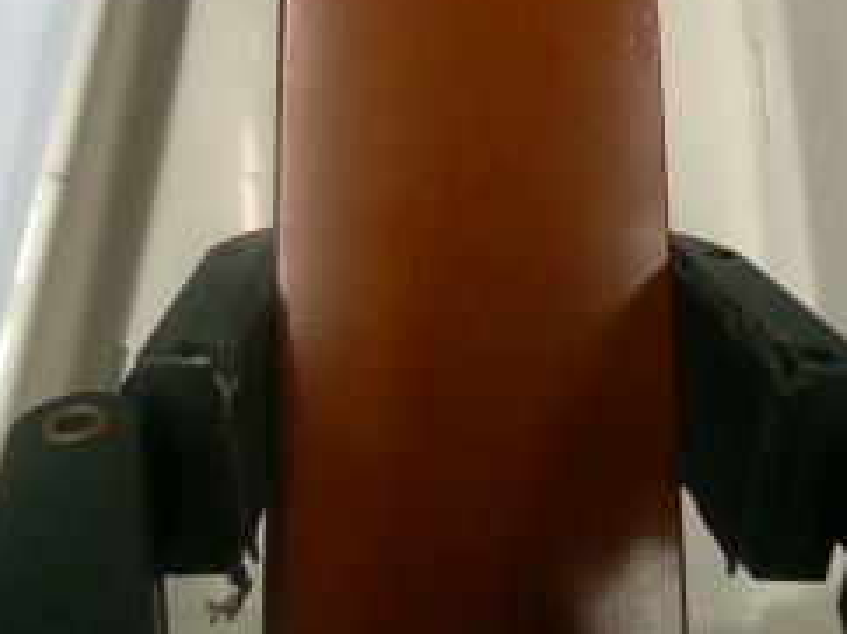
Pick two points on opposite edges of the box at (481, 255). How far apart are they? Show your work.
Physical span: about 4.2 cm
Opposite edges: (278, 255), (666, 255)
Apparent span = 666 - 278 = 388 px
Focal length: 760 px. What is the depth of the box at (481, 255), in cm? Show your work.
Distance from the camera = focal length * physical span / apparent span = 760 * 4.2 / 388 = 8.2 cm
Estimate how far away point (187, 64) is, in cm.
19.6
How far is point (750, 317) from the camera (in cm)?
7.2
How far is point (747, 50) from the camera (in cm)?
23.5
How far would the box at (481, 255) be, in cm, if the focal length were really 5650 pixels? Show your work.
Distance from the camera = focal length * physical span / apparent span = 5650 * 4.2 / 388 = 61.2 cm
